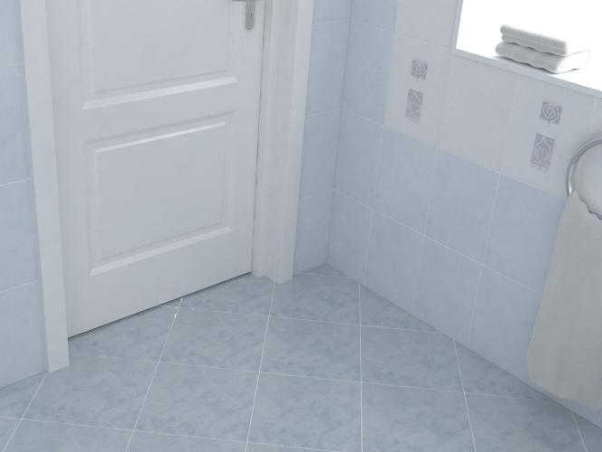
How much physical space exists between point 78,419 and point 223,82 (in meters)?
1.19

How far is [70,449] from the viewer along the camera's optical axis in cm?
224

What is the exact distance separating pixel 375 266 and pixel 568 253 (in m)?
0.89

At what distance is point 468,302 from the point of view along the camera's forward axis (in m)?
2.78

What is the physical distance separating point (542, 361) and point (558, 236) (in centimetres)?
40

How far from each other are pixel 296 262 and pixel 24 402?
46.7 inches

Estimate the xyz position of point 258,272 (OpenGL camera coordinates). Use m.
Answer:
(-0.17, -0.18, -3.15)

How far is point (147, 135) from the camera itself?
2.61 m

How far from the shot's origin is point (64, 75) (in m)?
2.31

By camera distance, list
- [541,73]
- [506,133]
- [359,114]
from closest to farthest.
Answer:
1. [541,73]
2. [506,133]
3. [359,114]

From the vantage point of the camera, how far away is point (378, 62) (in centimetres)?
281

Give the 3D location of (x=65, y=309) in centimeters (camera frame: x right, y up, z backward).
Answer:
(-73, -26, -248)

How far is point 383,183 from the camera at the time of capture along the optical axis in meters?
2.94

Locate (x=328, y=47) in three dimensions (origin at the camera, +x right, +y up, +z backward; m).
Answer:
(0.10, 0.63, -2.84)

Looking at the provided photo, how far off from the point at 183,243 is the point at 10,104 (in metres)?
0.93

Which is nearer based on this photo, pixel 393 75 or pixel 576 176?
pixel 576 176

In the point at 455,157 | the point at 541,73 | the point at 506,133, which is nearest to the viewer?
the point at 541,73

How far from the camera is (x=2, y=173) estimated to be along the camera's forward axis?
2.18 m

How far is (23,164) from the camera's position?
2.21m

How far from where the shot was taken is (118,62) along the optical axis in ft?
7.95

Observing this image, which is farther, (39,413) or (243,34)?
(243,34)

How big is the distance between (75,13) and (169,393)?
1.17 metres

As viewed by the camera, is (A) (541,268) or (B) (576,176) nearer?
(B) (576,176)
